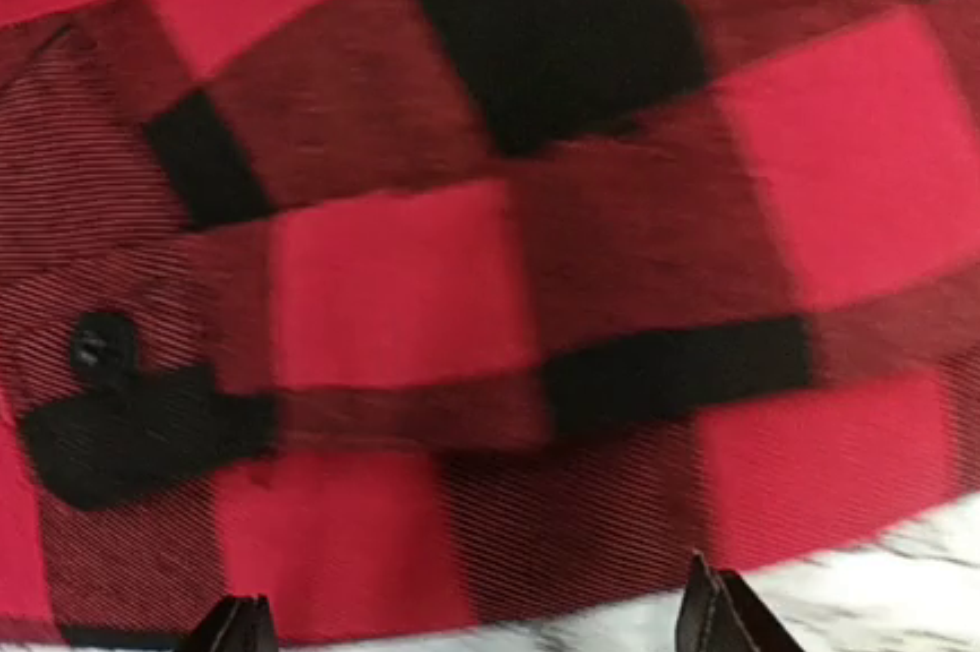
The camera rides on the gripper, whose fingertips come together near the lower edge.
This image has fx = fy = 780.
Operator: does the fabric at pixel (394, 166) fall within 5 centimetres of gripper tips
Robot: no
